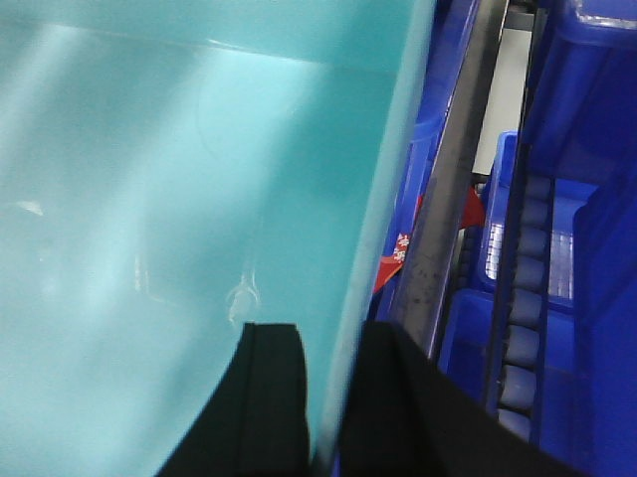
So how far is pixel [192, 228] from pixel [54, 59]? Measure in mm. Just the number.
109
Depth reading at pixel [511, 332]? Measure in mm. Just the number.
393
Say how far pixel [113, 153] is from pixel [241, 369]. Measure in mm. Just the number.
163
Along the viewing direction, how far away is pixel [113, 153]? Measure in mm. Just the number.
223
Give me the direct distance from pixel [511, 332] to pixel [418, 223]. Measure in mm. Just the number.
113
